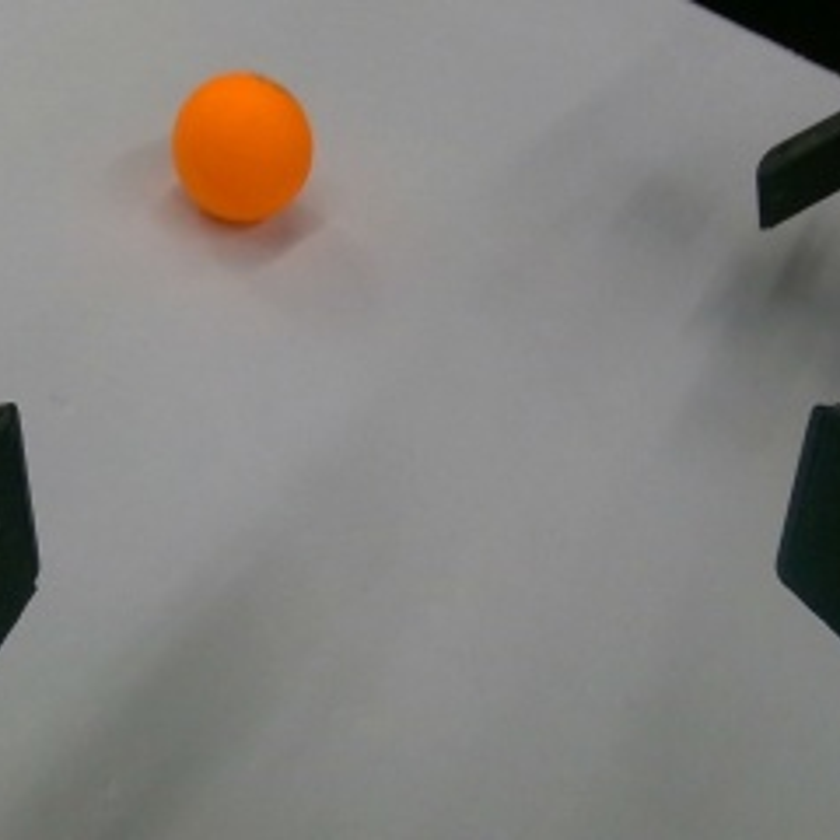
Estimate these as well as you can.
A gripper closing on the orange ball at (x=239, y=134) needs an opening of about 0.037 metres.
